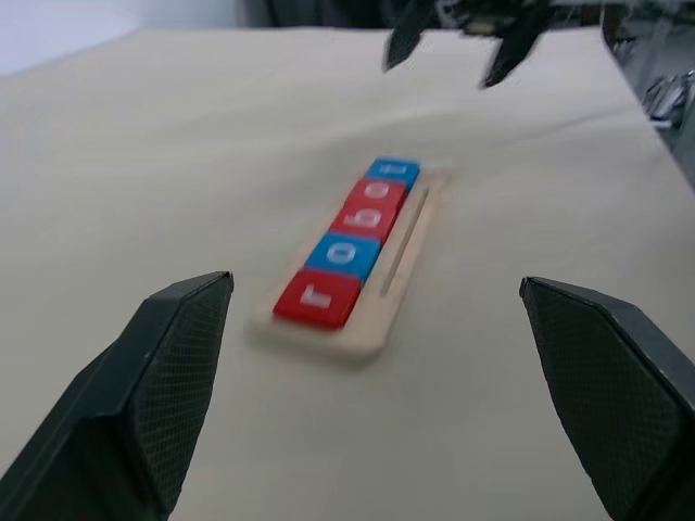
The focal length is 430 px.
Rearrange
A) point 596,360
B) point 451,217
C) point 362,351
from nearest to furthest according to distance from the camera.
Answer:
1. point 596,360
2. point 362,351
3. point 451,217

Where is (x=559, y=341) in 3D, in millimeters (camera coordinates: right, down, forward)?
(43, 16, 87)

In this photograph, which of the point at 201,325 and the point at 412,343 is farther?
the point at 412,343

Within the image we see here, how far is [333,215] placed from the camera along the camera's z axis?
11.21 inches

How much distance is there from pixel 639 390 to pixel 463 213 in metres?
0.23

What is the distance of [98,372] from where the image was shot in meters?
0.06

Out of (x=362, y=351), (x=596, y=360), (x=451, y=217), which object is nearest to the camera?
(x=596, y=360)

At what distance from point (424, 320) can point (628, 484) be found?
14.3 cm

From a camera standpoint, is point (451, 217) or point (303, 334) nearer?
point (303, 334)

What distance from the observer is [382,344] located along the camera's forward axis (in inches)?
7.65

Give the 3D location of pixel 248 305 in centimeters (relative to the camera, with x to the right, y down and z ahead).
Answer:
(-5.1, 2.2, 21.8)

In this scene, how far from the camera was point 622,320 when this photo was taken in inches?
2.74

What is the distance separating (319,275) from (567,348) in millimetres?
151

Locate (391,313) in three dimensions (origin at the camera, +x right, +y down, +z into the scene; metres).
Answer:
(0.021, 0.024, 0.208)

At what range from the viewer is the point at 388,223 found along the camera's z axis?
257 millimetres

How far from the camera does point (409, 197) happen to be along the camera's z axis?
0.29 m

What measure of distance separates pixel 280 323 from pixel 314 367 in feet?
0.10

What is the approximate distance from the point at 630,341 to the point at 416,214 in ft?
0.71

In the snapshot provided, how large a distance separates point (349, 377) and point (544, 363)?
10.1cm

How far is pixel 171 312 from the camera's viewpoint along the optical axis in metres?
0.07

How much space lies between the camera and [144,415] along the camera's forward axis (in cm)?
6.1

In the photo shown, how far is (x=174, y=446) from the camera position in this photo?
6.8 centimetres

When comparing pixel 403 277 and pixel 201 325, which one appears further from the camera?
pixel 403 277
